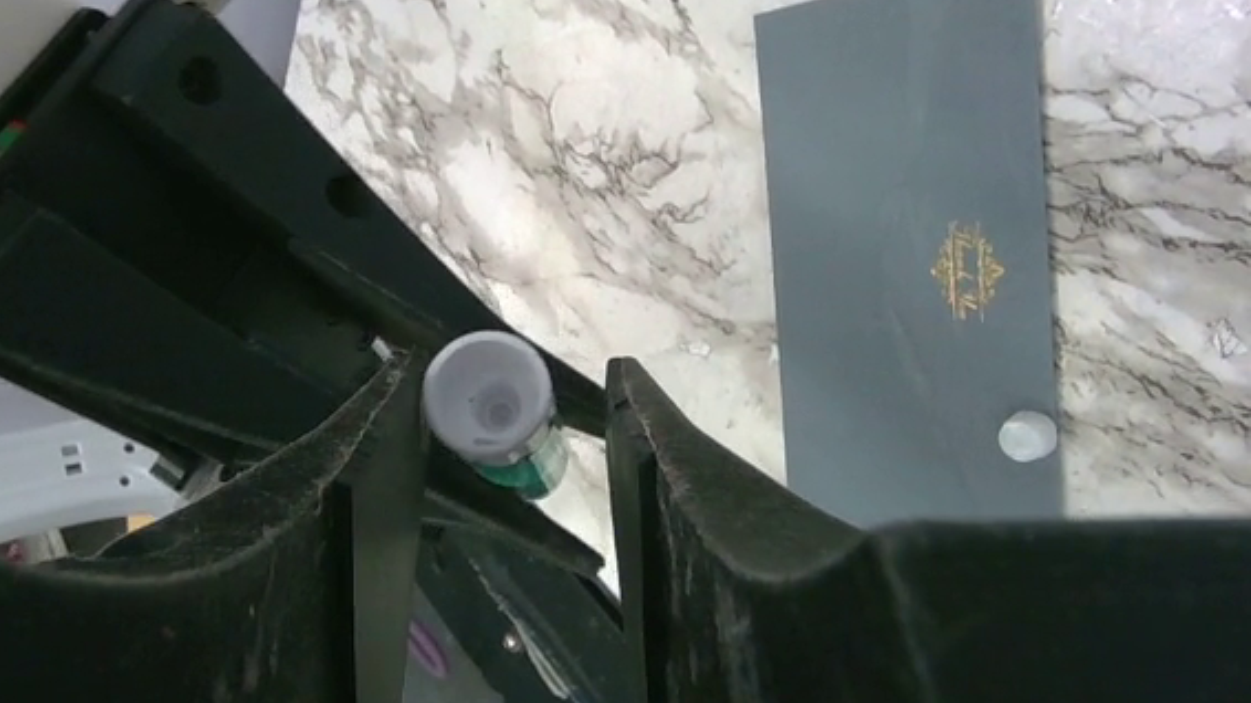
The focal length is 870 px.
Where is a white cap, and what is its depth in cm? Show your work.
Pixel: (487, 394)
Edge pixels: (488, 332), (488, 463)
Size in pixels = 463 − 332 = 131 px
Physical size ≈ 2.0 cm
Distance from the camera = focal length × physical size ÷ size in pixels = 870 × 2.0 ÷ 131 = 13.3 cm
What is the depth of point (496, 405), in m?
0.13
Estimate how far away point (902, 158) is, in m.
0.33
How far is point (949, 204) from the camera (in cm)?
31.8
